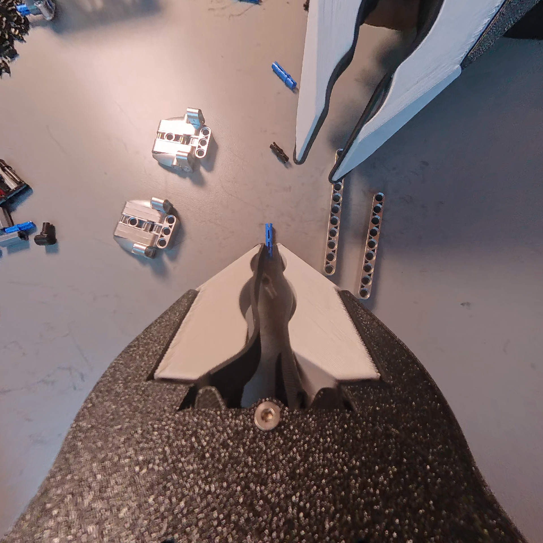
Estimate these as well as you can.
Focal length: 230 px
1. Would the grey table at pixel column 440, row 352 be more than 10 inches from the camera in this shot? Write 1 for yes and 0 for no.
0
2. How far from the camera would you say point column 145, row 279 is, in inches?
6.1 inches
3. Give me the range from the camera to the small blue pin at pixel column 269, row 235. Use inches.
6.0 inches
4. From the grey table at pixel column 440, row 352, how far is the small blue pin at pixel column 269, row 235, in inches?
5.2 inches
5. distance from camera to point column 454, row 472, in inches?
1.8 inches
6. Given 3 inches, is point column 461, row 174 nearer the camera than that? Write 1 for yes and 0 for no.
0
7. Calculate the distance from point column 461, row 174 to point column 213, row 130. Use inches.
7.0 inches
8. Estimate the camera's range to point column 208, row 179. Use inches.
6.4 inches
